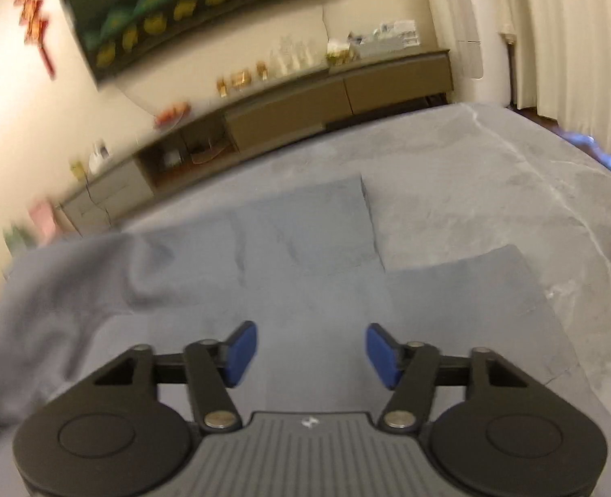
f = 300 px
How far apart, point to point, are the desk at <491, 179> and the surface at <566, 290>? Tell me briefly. They're about 164 millimetres apart.
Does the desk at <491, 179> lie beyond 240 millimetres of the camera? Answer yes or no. Yes.
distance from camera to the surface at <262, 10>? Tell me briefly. Around 1279 millimetres.
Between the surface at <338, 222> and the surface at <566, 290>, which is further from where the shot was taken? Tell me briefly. That would be the surface at <338, 222>.
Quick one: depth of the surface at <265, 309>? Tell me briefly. Around 252 millimetres.
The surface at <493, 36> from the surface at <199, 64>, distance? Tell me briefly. 1608 millimetres
